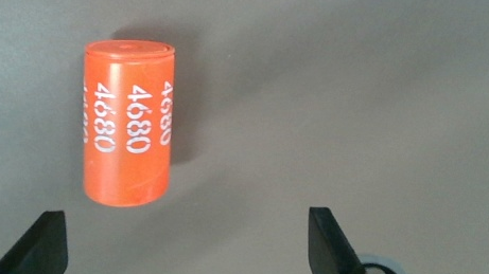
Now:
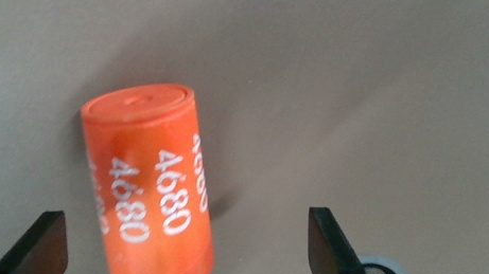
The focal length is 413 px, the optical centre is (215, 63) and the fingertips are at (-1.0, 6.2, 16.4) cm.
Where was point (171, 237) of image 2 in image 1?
[131, 155]
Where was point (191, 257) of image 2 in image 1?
[145, 176]
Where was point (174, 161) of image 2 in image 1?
[143, 96]
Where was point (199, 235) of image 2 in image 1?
[156, 161]
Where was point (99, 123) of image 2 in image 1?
[94, 54]
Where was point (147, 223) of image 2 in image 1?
[115, 139]
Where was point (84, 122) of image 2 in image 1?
[85, 54]
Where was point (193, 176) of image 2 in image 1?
[159, 113]
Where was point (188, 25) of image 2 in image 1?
out of view
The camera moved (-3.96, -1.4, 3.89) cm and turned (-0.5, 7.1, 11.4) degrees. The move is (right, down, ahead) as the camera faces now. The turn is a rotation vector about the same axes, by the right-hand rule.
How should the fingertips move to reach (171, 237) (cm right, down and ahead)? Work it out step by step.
Same point in image 1: (131, 155)
Lens distortion: small
Corrected for the turn = (131, 155) rotated by (0.5, -7.1, -11.4) degrees = (97, 174)
Shift in x = 97 - 171 = -74 px
Pixels from centre = 97 - 215 = -118 px
Depth = (focal length · move right - pixels from centre · move ahead) / shift = (413 · (-3.96) - (-118) · 3.89) / (-74) = (-1635.48 - (-459.02)) / (-74) = -1176.46 / (-74) = 15.9 cm
Right of the camera = (x - centre x) · depth / focal length = (171 - 215) · 15.9 / 413 = -1.7 cm
Down from the camera = (y - centre y) · depth / focal length = (237 - 63) · 15.9 / 413 = 6.7 cm
Offset = (right, down, depth) - fingertips = (-1.7, 6.7, 15.9) - (-1.0, 6.2, 16.4) = (-0.7, 0.5, -0.5) cm
Would closing now pinch that exact spot? yes
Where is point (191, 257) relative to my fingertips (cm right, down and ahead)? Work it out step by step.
Same point in image 1: (145, 176)
Lens distortion: small
Corrected for the turn = (145, 176) rotated by (0.5, -7.1, -11.4) degrees = (116, 192)
Shift in x = 116 - 191 = -75 px
Pixels from centre = 116 - 215 = -99 px
Depth = (focal length · move right - pixels from centre · move ahead) / shift = (413 · (-3.96) - (-99) · 3.89) / (-75) = (-1635.48 - (-385.11)) / (-75) = -1250.37 / (-75) = 16.7 cm
Right of the camera = (x - centre x) · depth / focal length = (191 - 215) · 16.7 / 413 = -1.0 cm
Down from the camera = (y - centre y) · depth / focal length = (257 - 63) · 16.7 / 413 = 7.8 cm
Offset = (right, down, depth) - fingertips = (-1.0, 7.8, 16.7) - (-1.0, 6.2, 16.4) = (0.0, 1.6, 0.3) cm
Would closing now pinch that exact spot? maybe
